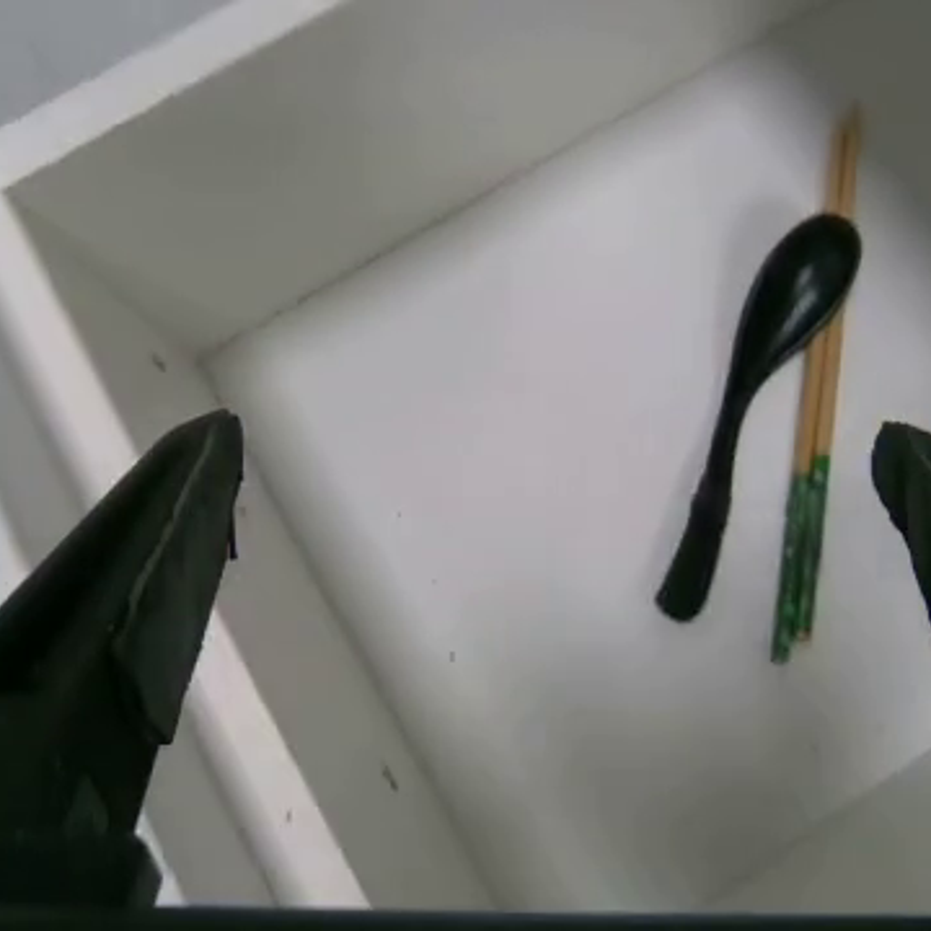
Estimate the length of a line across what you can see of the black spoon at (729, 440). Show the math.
Real span ≈ 16.7 cm
Edges: (657, 596), (833, 216)
Span in pixels = √((833 − 657)² + (596 − 216)²) = 419 px
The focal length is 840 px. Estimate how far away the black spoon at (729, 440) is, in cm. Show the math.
Distance from the camera = focal length × real span / span in pixels = 840 × 16.7 / 419 = 33.5 cm
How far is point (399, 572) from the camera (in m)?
0.353
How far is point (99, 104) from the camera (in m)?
0.236
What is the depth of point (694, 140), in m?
0.383
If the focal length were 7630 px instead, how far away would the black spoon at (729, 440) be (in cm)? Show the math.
Distance from the camera = focal length × real span / span in pixels = 7630 × 16.7 / 419 = 304.1 cm
